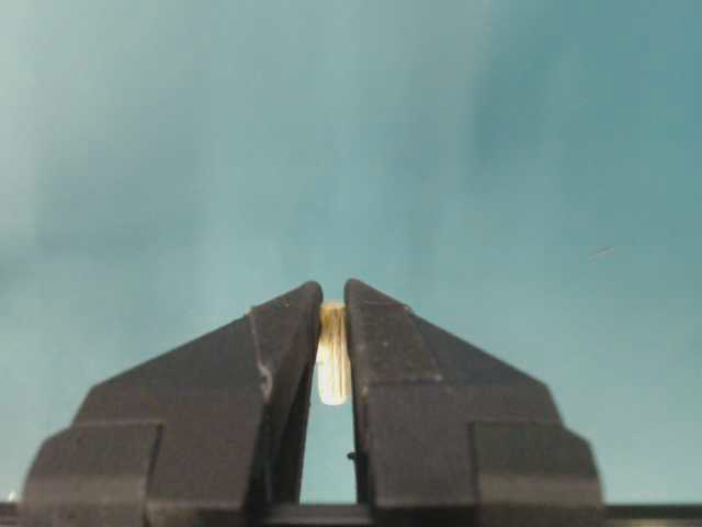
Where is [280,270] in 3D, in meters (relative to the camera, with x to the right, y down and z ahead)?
(-0.017, -0.001, 0.188)

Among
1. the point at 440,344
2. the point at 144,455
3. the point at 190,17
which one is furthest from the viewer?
the point at 190,17

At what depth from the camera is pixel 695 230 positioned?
18.8cm

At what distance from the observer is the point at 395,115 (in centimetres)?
17.9

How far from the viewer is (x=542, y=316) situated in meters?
0.19

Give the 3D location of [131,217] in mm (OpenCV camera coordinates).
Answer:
(-55, -14, 184)

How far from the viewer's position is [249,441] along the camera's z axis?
0.298ft

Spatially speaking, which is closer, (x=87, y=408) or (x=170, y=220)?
(x=87, y=408)

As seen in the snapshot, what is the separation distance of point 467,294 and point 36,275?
114mm

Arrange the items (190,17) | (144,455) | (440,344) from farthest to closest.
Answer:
(190,17)
(440,344)
(144,455)

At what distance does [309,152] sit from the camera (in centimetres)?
18.1

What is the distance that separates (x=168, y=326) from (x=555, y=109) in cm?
11.5

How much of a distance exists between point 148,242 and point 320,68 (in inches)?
2.46

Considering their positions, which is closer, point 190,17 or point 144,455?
point 144,455

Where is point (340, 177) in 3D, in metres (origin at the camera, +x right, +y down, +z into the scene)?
(-0.002, -0.024, 0.182)

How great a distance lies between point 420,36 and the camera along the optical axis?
0.17 metres

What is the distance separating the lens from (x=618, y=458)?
20.3 centimetres

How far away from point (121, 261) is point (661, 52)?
0.482ft

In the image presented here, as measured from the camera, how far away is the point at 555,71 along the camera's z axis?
0.18 meters

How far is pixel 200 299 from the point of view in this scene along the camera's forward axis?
189 millimetres

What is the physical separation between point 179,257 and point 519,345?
9.4 cm

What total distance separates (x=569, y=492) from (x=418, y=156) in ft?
0.38
